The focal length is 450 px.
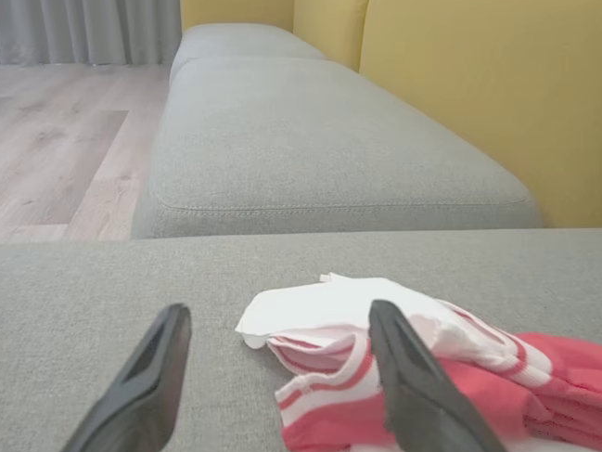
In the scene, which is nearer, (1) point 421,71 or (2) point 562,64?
(2) point 562,64

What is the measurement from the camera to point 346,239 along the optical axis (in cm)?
41.5

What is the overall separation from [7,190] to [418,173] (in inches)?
49.88

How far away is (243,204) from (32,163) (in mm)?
1330

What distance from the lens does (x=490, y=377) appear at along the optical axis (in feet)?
0.564

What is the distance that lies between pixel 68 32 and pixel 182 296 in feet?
12.106

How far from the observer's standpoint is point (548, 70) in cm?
71.5

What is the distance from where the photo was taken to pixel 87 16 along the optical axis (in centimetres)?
328.4

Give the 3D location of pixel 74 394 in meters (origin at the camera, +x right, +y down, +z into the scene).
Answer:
(-0.119, 0.088, 0.223)

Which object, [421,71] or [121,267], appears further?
[421,71]

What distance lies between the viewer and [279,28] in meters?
2.533

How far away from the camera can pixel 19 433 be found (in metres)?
0.200

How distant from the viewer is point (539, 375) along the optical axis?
0.182 metres

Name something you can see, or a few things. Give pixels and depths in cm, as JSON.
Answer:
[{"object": "garment", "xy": [518, 406], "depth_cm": 16.7}]

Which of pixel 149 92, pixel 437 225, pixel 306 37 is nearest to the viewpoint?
pixel 437 225

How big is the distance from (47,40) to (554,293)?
3.849 metres

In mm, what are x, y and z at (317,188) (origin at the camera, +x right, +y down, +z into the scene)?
(20, -46, 587)

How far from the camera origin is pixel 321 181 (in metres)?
0.598
